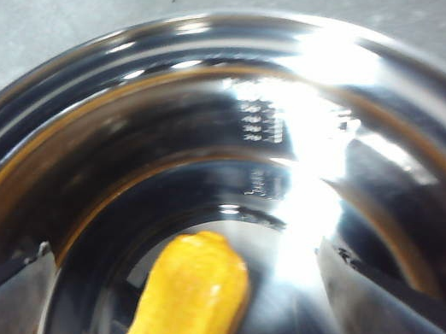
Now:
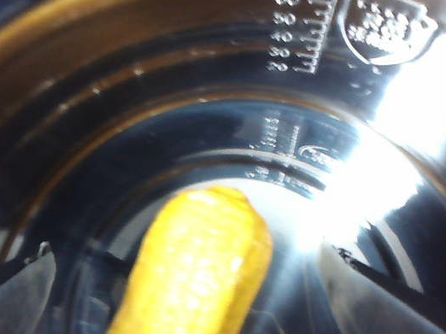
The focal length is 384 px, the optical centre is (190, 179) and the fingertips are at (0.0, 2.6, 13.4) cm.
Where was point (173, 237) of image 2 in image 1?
[170, 269]
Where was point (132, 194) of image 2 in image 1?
[145, 233]
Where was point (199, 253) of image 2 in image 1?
[188, 281]
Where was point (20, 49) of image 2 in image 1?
[59, 129]
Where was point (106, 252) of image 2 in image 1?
[125, 282]
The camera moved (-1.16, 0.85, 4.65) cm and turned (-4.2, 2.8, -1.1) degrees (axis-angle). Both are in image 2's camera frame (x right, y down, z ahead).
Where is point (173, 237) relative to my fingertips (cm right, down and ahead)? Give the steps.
Match in image 1: (170, 269)
Lens distortion: small
With the camera's turn undone = (170, 269) rotated by (4.2, -2.8, 1.1) degrees = (150, 239)
Shift in x = 150 - 173 = -23 px
Pixels from centre = 150 - 190 = -40 px
Depth = (focal length × move right - pixels from centre × move ahead) / shift = (384 × (-1.16) - (-40) × 4.65) / (-23) = (-445.44 - (-186)) / (-23) = -259.44 / (-23) = 11.3 cm
Right of the camera = (x - centre x) × depth / focal length = (173 - 190) × 11.3 / 384 = -0.5 cm
Down from the camera = (y - centre y) × depth / focal length = (237 - 179) × 11.3 / 384 = 1.7 cm
Offset = (right, down, depth) - fingertips = (-0.5, 1.7, 11.3) - (0.0, 2.6, 13.4) = (-0.5, -0.9, -2.1) cm
Between the fingers? maybe
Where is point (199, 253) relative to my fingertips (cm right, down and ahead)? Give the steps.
Match in image 1: (188, 281)
Lens distortion: small
With the camera's turn undone = (188, 281) rotated by (4.2, -2.8, 1.1) degrees = (168, 251)
Shift in x = 168 - 199 = -31 px
Pixels from centre = 168 - 190 = -22 px
Depth = (focal length × move right - pixels from centre × move ahead) / shift = (384 × (-1.16) - (-22) × 4.65) / (-31) = (-445.44 - (-102.3)) / (-31) = -343.14 / (-31) = 11.1 cm
Right of the camera = (x - centre x) × depth / focal length = (199 - 190) × 11.1 / 384 = 0.3 cm
Down from the camera = (y - centre y) × depth / focal length = (253 - 179) × 11.1 / 384 = 2.1 cm
Offset = (right, down, depth) - fingertips = (0.3, 2.1, 11.1) - (0.0, 2.6, 13.4) = (0.3, -0.5, -2.3) cm
Between the fingers? maybe
